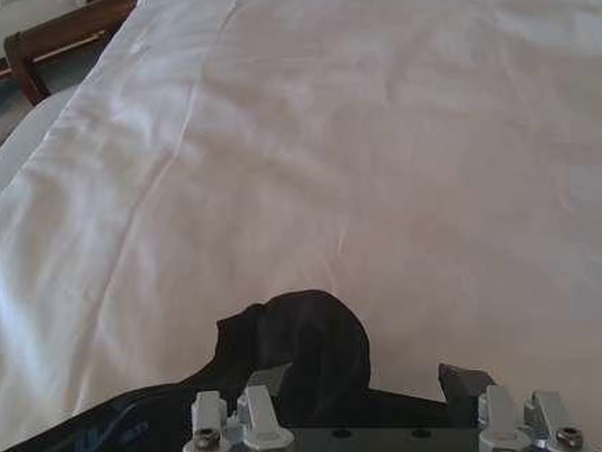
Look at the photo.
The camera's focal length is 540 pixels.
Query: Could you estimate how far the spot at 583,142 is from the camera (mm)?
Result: It's about 349 mm away.
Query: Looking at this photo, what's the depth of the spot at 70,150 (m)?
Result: 0.70 m.
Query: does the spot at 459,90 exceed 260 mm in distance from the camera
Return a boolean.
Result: true
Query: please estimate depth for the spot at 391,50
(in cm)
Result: Roughly 53 cm.
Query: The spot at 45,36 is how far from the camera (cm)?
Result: It's about 147 cm away.
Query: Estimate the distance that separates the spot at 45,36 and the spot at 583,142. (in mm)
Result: Just about 1465 mm.
